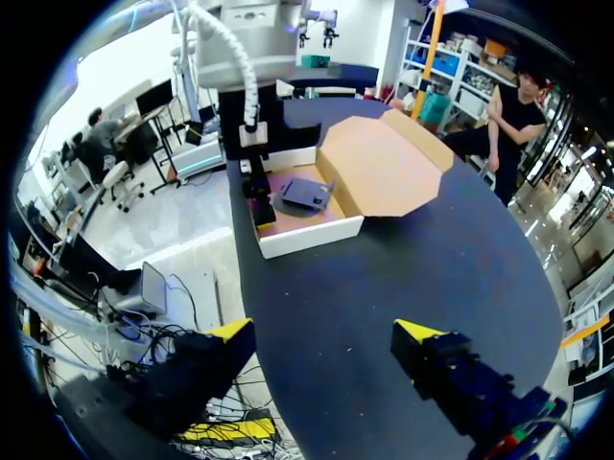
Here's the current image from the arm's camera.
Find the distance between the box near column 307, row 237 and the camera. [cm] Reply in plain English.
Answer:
Maybe 26.1 cm.
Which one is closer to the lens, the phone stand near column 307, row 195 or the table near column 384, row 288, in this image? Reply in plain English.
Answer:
The table is nearer.
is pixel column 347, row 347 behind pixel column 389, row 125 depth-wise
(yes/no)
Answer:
No
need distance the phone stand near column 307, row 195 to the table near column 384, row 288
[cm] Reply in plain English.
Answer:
I'd say 18.4 cm.
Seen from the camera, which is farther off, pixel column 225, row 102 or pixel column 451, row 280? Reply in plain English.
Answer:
Pixel column 451, row 280 is farther.
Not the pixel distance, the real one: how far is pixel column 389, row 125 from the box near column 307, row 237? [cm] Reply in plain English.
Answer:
I get 28.2 cm.
